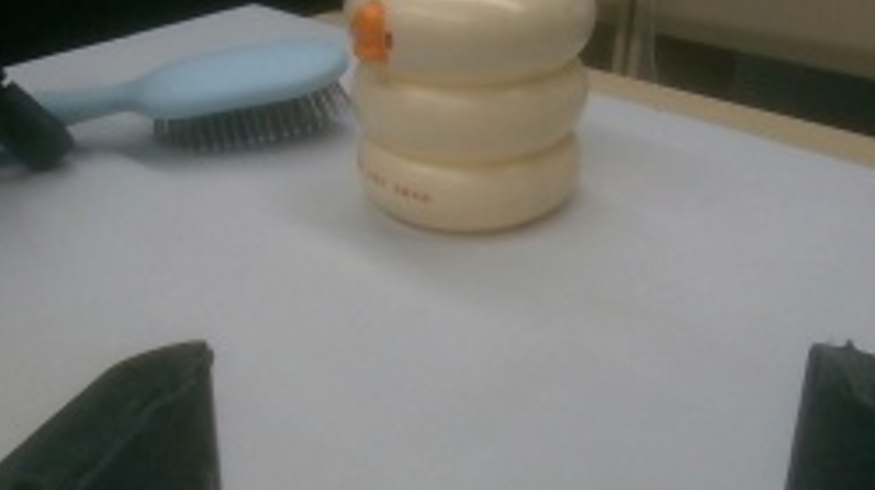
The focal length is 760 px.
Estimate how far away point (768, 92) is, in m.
1.730
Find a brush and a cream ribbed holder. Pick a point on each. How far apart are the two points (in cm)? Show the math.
Brush: at (253, 96), depth: about 40.2 cm
Cream ribbed holder: at (470, 19), depth: about 27.8 cm
Offset across the image: about 11.0 cm
Depth offset = 40.2 - 27.8 = 12.4 cm
Straight-line distance = sqrt(offset across the image^2 + depth offset^2) = sqrt(11.0^2 + 12.4^2) = 16.6 cm
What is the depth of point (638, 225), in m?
0.341
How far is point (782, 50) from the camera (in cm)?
158.2
